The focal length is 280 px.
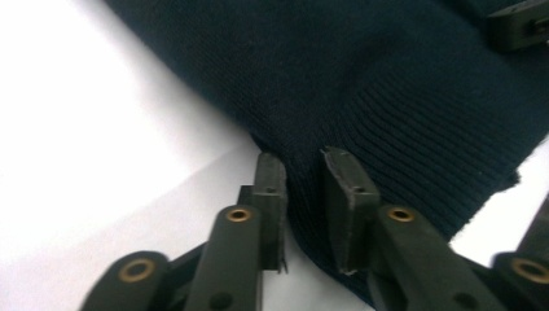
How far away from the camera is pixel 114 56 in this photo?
14.7cm

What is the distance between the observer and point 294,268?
0.12 m

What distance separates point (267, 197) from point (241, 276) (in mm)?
26

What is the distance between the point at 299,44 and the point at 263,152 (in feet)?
0.21

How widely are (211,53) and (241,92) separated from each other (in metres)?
0.03

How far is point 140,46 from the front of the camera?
0.490 ft

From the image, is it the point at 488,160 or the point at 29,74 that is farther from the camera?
the point at 29,74

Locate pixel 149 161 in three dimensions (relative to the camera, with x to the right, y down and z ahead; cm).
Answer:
(-5.7, 0.3, 12.8)

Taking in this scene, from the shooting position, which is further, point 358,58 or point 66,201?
point 358,58

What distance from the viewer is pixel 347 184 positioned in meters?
0.08

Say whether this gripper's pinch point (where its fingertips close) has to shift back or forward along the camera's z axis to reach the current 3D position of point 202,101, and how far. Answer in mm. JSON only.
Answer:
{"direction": "forward", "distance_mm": 26}

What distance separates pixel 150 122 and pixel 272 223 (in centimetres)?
9.1

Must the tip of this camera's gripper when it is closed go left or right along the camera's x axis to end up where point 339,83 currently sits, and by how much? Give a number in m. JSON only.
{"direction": "right", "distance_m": 0.021}

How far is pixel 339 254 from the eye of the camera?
8.2cm

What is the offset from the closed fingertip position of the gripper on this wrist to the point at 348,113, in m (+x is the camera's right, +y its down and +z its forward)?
(0.022, -0.025, 0.007)

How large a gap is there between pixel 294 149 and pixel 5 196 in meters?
0.12

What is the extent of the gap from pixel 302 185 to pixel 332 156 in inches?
0.55

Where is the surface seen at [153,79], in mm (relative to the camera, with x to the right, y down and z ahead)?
(-61, -38, 141)

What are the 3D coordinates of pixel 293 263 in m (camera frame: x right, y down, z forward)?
(0.007, 0.044, 0.115)

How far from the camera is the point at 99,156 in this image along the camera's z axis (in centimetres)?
12.4

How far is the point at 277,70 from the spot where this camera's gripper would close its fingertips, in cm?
4.7

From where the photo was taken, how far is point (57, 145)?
123 millimetres

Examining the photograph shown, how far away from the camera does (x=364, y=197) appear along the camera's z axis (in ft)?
0.24

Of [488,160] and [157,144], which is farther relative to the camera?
[157,144]

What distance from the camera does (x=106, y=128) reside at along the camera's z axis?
0.13m
